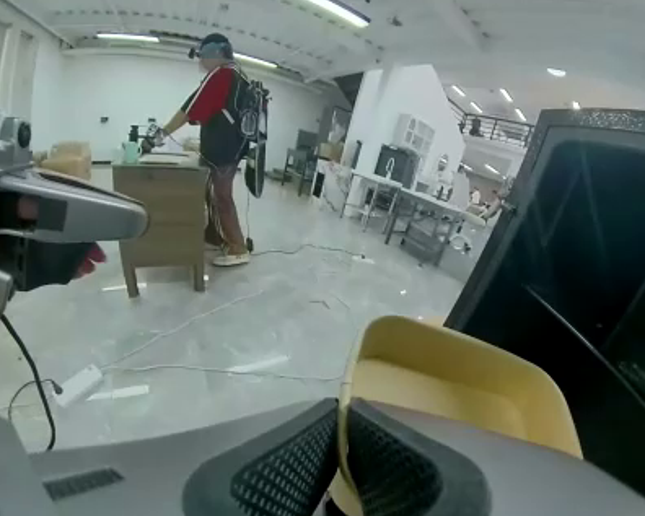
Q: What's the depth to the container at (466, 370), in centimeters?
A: about 13.2 cm
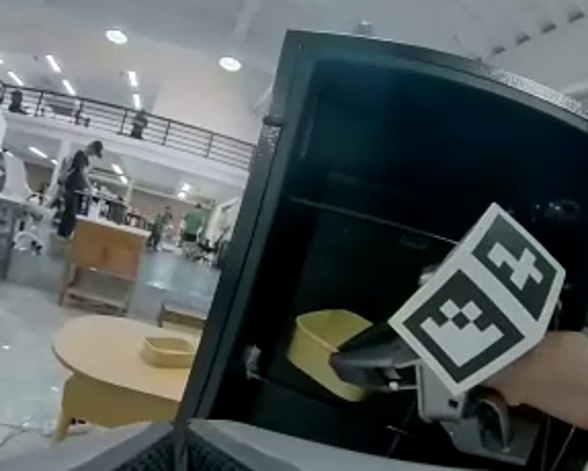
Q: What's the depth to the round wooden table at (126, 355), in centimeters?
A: about 69.0 cm
